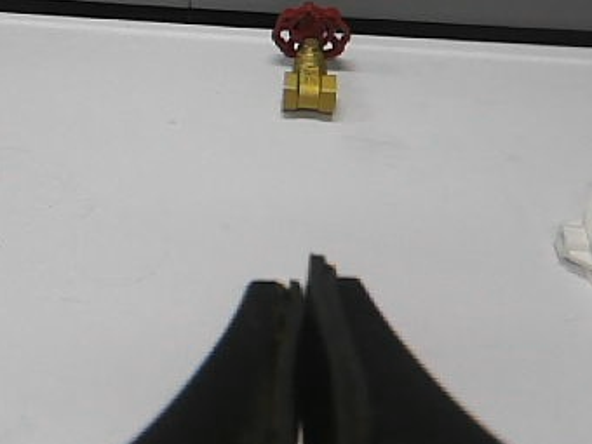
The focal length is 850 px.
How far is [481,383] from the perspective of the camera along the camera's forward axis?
0.407 m

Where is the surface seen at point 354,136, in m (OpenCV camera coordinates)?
(0.037, -0.054, 0.534)

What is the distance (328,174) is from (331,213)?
0.032m

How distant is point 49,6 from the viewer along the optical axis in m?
0.605

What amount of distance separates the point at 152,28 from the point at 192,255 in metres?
0.222

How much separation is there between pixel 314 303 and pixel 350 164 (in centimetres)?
39.9

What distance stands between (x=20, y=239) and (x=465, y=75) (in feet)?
1.042

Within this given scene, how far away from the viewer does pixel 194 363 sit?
1.330ft

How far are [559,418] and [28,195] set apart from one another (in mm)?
295

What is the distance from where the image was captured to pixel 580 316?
44.1 cm

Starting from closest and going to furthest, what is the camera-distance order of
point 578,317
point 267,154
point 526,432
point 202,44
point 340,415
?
point 340,415 < point 526,432 < point 578,317 < point 267,154 < point 202,44

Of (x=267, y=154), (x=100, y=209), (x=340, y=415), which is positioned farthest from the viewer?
(x=267, y=154)

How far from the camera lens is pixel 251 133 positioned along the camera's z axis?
52.7 cm

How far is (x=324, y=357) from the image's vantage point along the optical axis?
0.103 m

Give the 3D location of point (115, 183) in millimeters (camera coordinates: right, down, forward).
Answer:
(-102, -22, 486)

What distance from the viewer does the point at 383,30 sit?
621 mm

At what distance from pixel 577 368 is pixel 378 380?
352mm

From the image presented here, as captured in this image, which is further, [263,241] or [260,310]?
[263,241]

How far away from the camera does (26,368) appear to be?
394mm

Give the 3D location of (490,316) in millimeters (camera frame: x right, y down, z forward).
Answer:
(98, 47, 437)

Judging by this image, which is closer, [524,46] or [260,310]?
[260,310]

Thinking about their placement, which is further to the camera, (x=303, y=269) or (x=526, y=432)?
(x=303, y=269)

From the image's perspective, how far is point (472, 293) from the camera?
0.446 meters
